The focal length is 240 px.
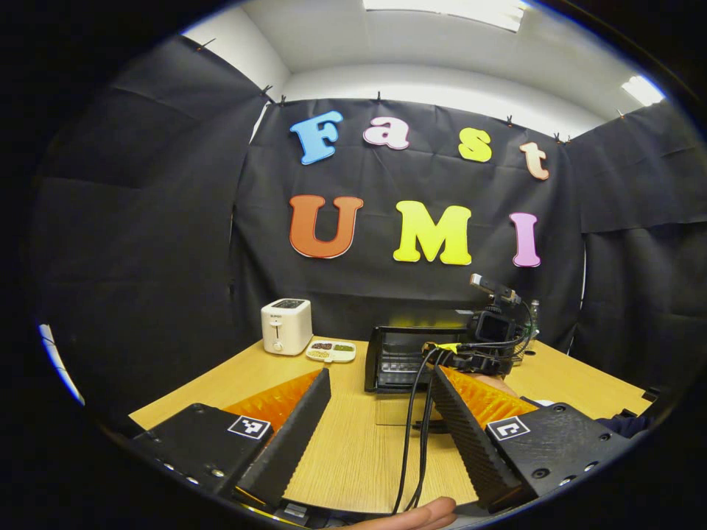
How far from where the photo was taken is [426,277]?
88.8cm

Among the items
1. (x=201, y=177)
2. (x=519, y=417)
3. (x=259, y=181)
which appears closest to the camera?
(x=519, y=417)

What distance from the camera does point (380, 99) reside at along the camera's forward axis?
95.7cm

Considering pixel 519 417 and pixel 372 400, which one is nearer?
pixel 519 417

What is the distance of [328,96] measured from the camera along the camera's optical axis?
3.249ft

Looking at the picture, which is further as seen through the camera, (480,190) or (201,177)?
(480,190)

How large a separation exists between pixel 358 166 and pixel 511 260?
0.825 meters

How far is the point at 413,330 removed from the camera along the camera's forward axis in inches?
16.73

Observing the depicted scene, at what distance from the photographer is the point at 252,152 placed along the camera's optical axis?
0.892m

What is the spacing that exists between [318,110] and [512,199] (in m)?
1.088

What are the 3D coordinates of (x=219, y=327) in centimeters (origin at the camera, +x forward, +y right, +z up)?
(81.2, -55.0, -27.6)

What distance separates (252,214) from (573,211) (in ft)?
5.090

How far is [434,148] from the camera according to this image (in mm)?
928

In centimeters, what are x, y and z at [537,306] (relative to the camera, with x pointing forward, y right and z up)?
(63.6, 64.6, -16.8)

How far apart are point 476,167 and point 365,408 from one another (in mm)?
1137

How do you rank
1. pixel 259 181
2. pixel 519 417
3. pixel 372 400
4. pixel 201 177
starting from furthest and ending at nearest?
pixel 259 181 → pixel 201 177 → pixel 372 400 → pixel 519 417

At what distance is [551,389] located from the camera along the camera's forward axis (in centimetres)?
34.0

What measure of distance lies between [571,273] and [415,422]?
111.0cm

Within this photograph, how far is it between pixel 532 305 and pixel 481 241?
0.381 m

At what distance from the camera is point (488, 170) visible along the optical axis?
0.902m

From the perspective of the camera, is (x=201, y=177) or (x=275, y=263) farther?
(x=275, y=263)

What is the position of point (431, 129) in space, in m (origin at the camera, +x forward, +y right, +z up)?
(0.928, 0.355, 0.759)

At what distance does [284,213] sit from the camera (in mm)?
936
